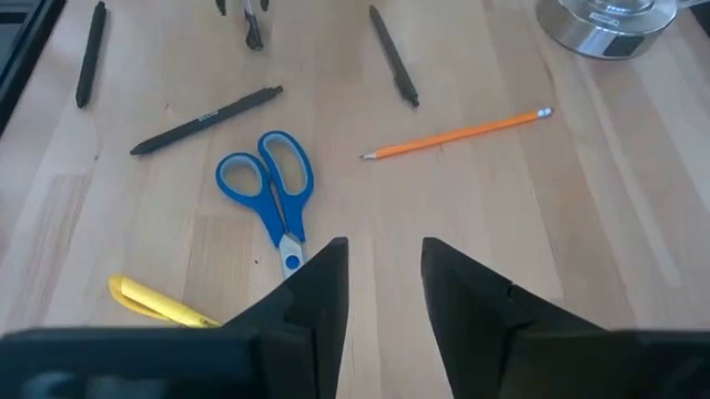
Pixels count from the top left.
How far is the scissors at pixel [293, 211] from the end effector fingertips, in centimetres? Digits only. 18.4
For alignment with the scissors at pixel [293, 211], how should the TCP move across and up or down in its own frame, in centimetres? 5.9 left, 5.2 down
